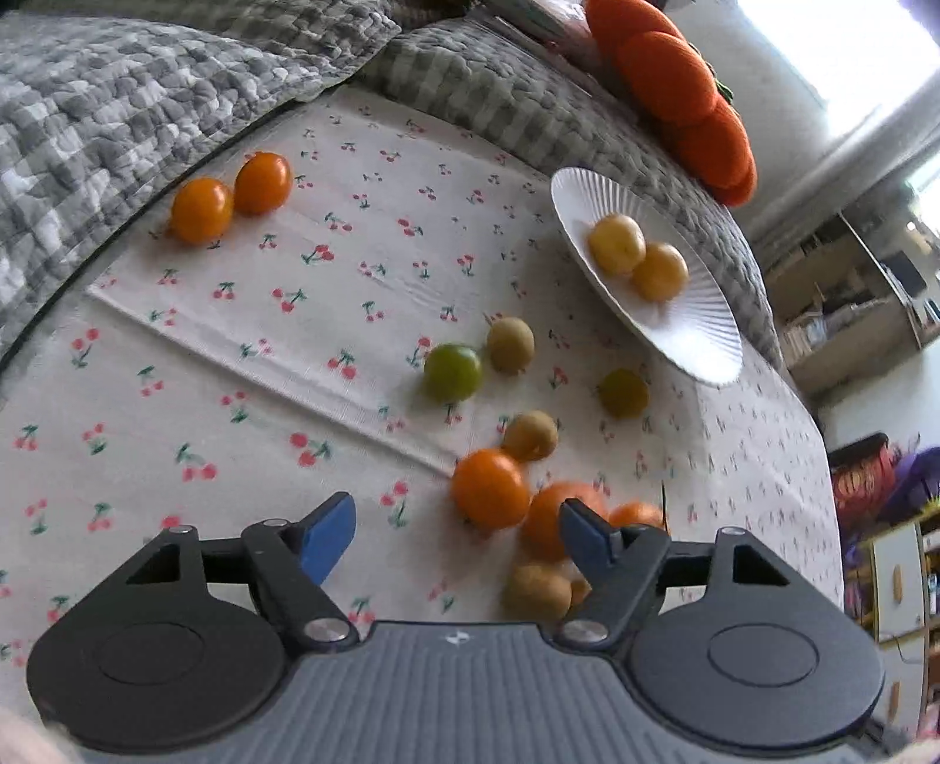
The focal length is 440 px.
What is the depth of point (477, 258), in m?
0.27
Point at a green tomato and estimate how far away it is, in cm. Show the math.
Position in the image: (452, 367)
Edges: (424, 373), (482, 373)
Apparent size = 482 - 424 = 58 px
Physical size: about 2.6 cm
Depth = focal length * physical size / apparent size = 440 * 2.6 / 58 = 19.7 cm
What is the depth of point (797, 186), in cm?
152.8
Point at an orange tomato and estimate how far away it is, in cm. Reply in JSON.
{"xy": [262, 184], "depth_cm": 19.3}
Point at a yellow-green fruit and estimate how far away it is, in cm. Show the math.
Position in the image: (530, 439)
Edges: (503, 440), (557, 431)
Apparent size = sqrt((557 - 503)^2 + (440 - 431)^2) = 55 px
Physical size: about 2.6 cm
Depth = focal length * physical size / apparent size = 440 * 2.6 / 55 = 20.8 cm
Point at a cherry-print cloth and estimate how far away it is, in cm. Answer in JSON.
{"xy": [236, 380], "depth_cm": 16.5}
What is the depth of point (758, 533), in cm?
30.4
